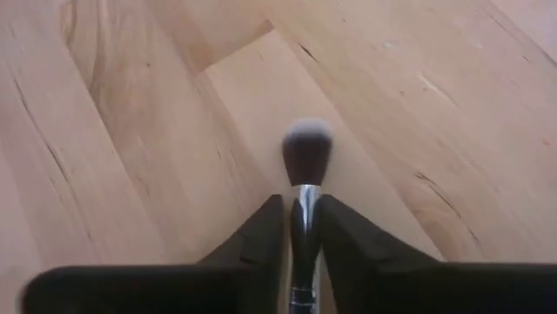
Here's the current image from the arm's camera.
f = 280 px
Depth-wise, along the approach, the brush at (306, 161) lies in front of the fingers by 0.6 cm.
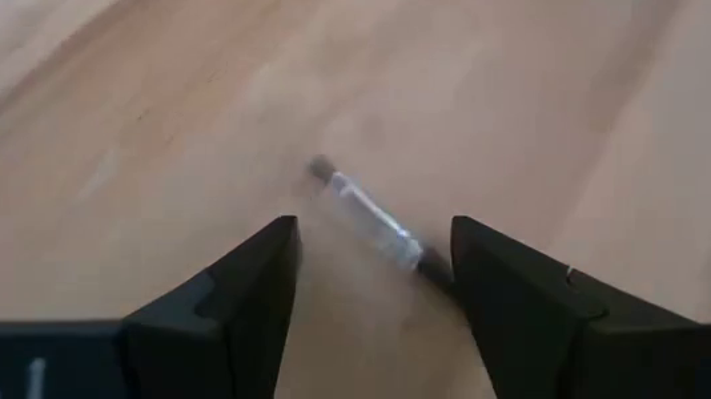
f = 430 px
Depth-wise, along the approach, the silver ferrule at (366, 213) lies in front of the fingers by 1.0 cm.
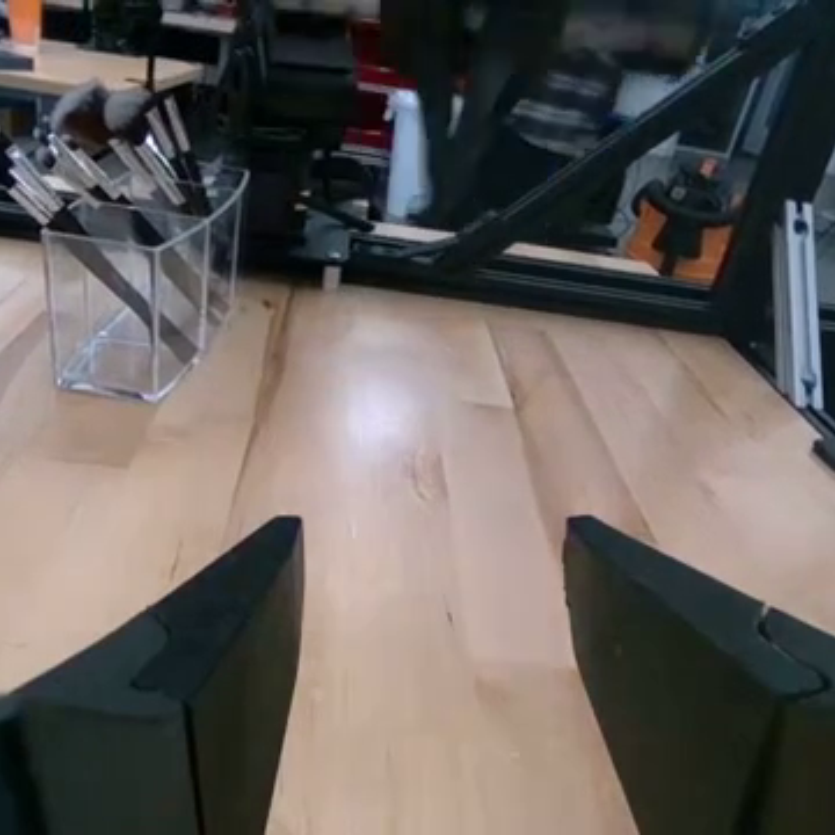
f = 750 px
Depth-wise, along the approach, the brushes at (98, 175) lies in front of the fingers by 29.5 cm.
